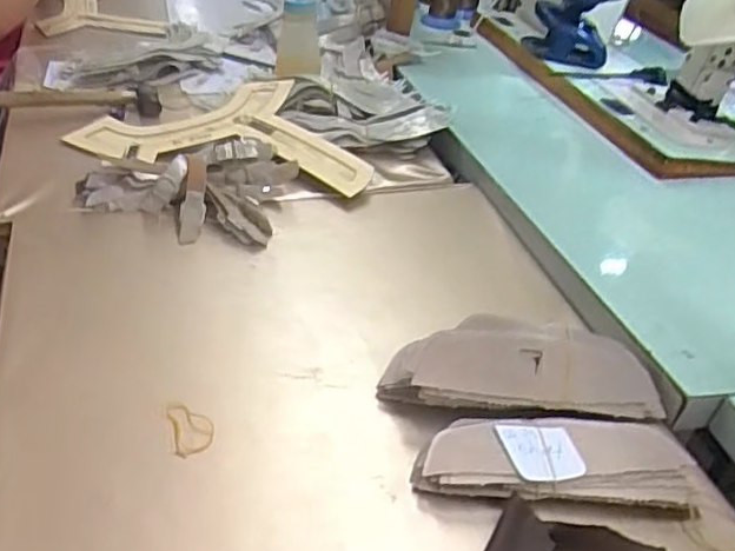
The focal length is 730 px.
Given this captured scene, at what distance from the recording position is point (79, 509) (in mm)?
472

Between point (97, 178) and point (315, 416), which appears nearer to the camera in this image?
point (315, 416)

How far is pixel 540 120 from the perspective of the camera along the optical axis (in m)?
1.027

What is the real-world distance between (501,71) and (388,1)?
9.14 inches

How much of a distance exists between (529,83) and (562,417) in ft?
2.149

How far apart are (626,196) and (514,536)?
0.773 metres

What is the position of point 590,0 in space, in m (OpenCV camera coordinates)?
(0.304, -0.380, 1.072)

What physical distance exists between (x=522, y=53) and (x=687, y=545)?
0.804 m

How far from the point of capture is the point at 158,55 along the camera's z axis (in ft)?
3.397

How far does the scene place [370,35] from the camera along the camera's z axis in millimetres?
1159

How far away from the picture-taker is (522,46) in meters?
1.158

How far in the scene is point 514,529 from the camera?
50.1 centimetres

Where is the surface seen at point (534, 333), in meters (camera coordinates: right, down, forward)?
(0.128, 0.046, 0.590)

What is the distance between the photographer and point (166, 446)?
52.7cm

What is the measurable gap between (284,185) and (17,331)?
33.4cm

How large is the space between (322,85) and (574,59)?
387 mm

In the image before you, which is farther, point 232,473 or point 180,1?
point 180,1

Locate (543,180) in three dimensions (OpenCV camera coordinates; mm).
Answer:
(258, -140, 1135)

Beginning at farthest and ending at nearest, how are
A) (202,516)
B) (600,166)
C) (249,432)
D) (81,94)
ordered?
(600,166)
(81,94)
(249,432)
(202,516)

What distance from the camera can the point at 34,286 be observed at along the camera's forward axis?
64.9 centimetres

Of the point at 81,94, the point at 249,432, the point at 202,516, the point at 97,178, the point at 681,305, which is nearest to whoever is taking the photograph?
the point at 202,516

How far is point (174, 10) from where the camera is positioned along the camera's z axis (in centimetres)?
133.2

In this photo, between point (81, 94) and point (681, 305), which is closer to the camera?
point (81, 94)
